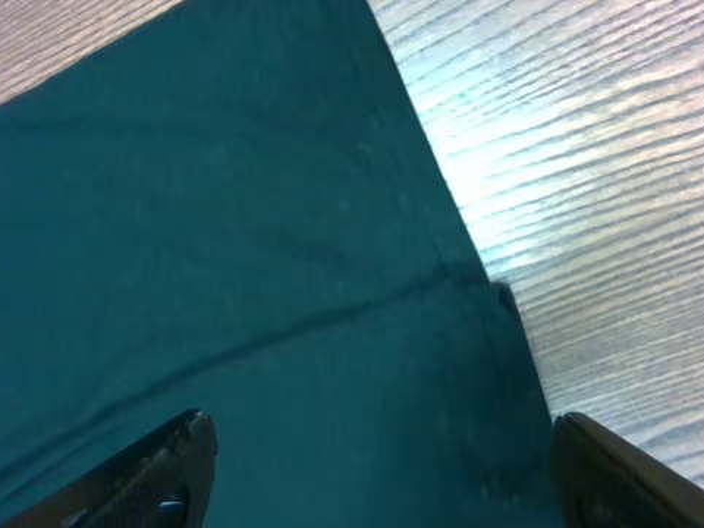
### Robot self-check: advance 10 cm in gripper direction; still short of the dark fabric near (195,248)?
Yes.

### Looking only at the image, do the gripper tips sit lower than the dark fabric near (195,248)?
Yes.

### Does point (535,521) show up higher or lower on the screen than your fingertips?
Lower.

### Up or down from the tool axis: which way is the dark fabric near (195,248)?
Down.

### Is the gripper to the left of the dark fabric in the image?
No.

